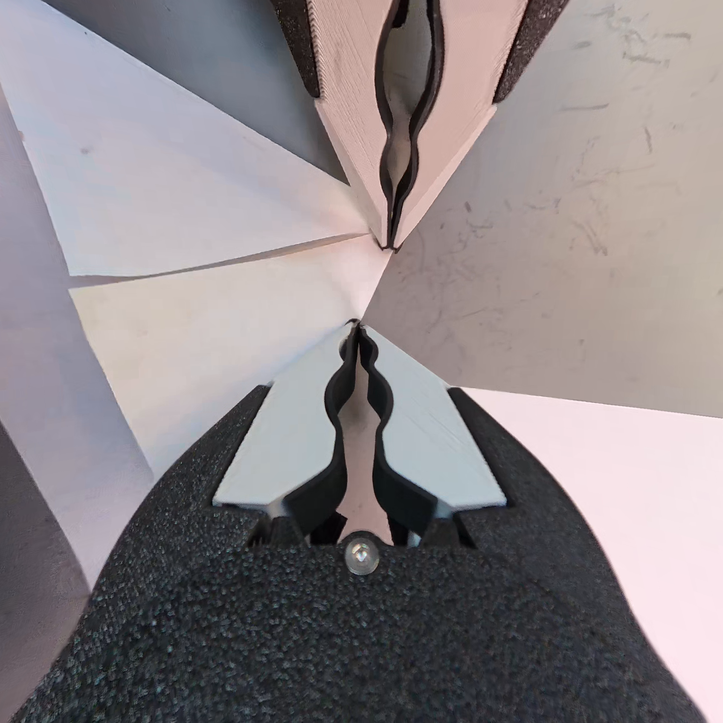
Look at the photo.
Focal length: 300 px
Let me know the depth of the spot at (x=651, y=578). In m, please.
About 0.183 m from the camera.
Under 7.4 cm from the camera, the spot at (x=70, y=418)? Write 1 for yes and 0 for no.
0
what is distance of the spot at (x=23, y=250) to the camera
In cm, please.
I'd estimate 13.9 cm.
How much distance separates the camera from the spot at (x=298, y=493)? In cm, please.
Close to 6.6 cm.
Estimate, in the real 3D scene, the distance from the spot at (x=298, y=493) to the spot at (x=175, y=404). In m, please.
~0.117 m
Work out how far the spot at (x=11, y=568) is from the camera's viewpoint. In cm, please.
Depth: 15.1 cm.
